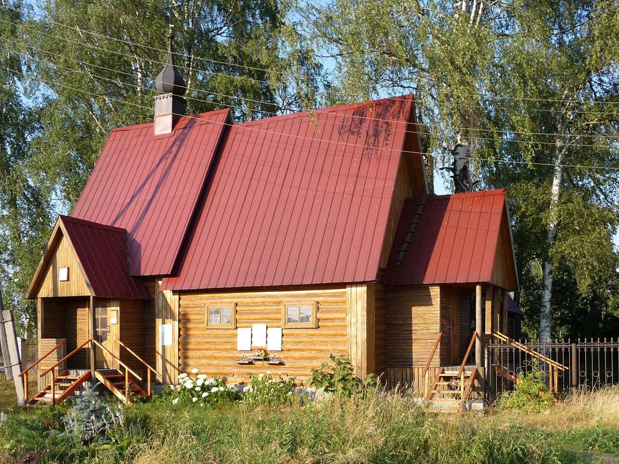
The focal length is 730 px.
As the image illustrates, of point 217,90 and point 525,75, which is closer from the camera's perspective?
point 525,75

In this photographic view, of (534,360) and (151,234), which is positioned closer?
(534,360)

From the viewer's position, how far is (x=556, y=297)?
30.5 metres

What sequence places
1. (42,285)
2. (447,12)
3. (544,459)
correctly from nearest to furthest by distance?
(544,459)
(42,285)
(447,12)

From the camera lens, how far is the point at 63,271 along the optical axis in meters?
19.5

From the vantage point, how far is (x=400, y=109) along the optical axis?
1946 cm

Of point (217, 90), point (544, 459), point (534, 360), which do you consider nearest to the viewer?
point (544, 459)

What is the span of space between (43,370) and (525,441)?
14346 millimetres

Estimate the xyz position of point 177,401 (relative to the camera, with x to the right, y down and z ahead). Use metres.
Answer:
(-3.17, 4.09, 17.51)

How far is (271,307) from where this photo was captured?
1840 cm

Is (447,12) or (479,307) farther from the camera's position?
(447,12)

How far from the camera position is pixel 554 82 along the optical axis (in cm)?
2269

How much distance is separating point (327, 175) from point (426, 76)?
588 centimetres

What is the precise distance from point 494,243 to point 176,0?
2124 centimetres

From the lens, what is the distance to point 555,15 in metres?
23.8

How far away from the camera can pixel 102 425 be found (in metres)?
9.56

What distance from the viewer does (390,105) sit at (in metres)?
19.7

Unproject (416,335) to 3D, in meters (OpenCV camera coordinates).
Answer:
(2.60, 2.52, 17.69)

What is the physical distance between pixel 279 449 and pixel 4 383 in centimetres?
1823

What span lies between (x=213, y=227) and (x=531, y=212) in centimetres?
1022

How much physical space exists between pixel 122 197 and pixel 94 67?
1175 cm

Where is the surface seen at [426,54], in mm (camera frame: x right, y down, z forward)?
(3496, -5301, 21637)
